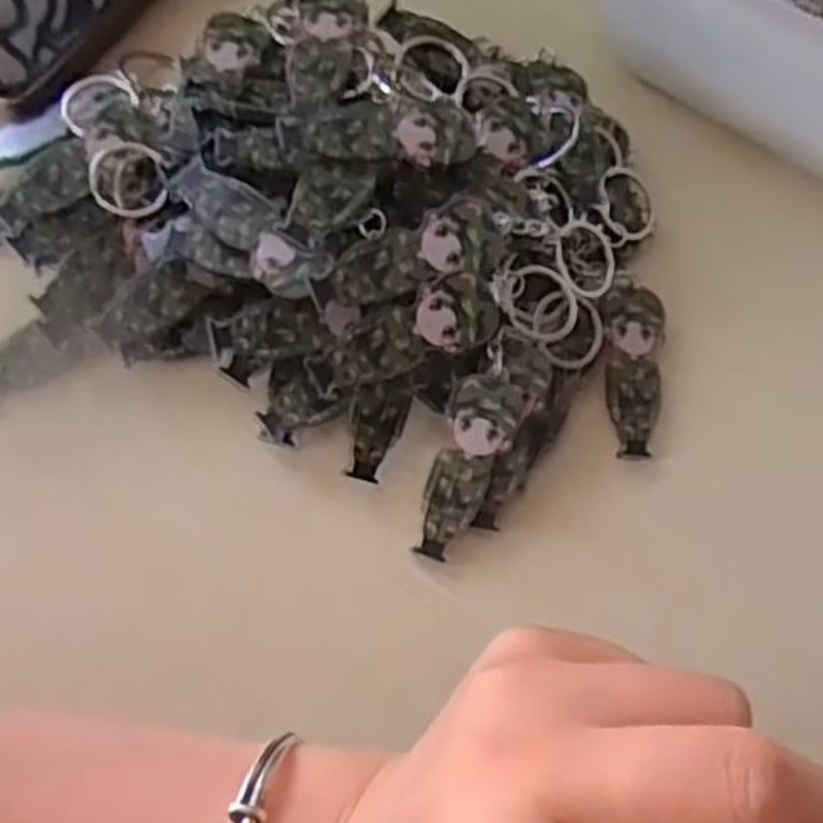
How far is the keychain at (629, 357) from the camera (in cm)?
30.1
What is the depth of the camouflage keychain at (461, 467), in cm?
28.3
